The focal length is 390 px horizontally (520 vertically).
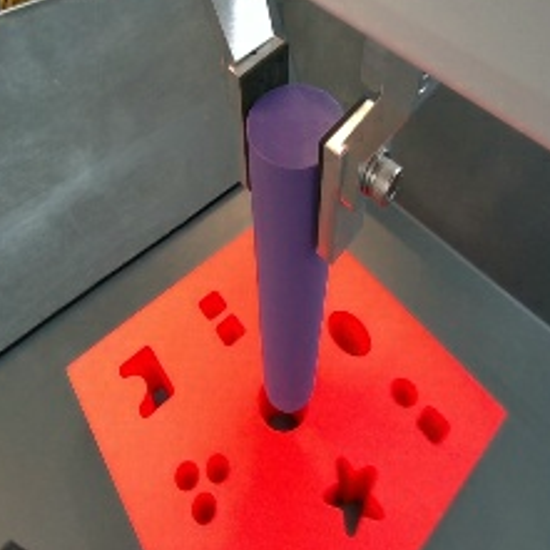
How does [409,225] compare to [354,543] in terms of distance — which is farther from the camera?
[409,225]

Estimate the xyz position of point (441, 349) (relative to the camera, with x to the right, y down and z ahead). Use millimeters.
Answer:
(126, 42, 291)

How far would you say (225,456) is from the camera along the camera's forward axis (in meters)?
0.25

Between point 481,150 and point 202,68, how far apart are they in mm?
304

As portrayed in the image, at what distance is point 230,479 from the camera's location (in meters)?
0.24

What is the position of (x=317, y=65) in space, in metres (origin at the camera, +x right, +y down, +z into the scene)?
(0.052, -0.191, 0.474)

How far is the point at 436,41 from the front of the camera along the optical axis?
0.211ft

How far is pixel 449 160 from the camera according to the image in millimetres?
389

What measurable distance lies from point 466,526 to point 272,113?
271 millimetres

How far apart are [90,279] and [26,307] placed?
5.7cm

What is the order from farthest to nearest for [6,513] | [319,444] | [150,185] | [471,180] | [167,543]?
[150,185] > [471,180] > [6,513] > [319,444] > [167,543]

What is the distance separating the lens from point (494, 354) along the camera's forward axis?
1.137 ft

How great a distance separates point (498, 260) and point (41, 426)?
42.7cm

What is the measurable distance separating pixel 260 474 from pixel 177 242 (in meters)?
0.22

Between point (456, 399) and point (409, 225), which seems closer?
point (456, 399)

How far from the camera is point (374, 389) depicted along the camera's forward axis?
0.28 meters

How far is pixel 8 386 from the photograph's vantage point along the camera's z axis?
32.7 centimetres

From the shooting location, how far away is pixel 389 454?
251 mm

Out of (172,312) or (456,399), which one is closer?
(456,399)

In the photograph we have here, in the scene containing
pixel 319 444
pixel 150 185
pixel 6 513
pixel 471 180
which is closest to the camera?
pixel 319 444

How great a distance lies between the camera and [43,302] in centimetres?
35.5

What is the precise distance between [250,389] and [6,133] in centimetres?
28.7

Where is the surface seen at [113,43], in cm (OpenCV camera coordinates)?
(-16.8, -18.0, 40.2)
